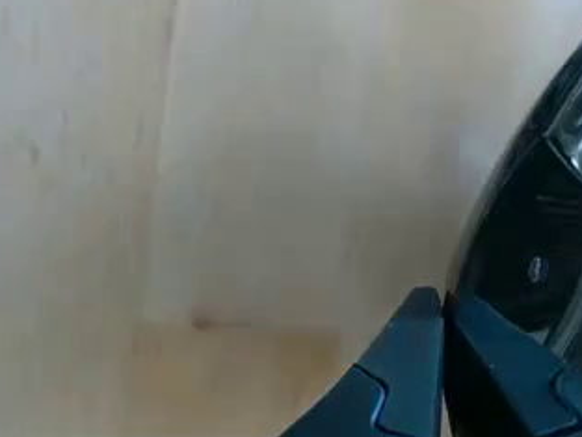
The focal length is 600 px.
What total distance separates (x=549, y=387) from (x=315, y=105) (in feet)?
0.282

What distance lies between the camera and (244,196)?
131mm

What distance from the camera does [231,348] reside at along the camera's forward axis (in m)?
0.130

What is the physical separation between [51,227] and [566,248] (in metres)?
0.098

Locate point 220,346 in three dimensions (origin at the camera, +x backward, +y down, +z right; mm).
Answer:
(-130, 26, -14)

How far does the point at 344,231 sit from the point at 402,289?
0.75 inches

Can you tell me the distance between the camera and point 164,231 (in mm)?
128

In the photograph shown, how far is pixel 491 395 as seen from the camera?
71 mm

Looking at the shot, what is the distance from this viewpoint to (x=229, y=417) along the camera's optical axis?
129mm

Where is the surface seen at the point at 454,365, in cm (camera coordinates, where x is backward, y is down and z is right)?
(-8.7, 2.2, 2.4)

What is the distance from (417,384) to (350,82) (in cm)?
8.4

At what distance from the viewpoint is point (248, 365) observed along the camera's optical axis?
131 millimetres

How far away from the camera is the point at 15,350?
123 mm

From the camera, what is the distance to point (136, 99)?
5.04 inches

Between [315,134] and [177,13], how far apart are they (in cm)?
3.7

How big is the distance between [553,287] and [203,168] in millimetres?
74

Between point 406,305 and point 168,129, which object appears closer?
point 406,305

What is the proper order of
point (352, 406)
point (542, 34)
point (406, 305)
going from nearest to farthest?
point (352, 406)
point (406, 305)
point (542, 34)

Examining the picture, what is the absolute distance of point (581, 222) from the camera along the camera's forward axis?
0.109 m

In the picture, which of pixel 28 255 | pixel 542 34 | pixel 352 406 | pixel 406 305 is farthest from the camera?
pixel 542 34

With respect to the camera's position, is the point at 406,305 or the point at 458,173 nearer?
the point at 406,305

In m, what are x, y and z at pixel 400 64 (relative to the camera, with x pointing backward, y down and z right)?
(-0.139, -0.036, 0.026)

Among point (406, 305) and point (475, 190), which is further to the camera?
point (475, 190)
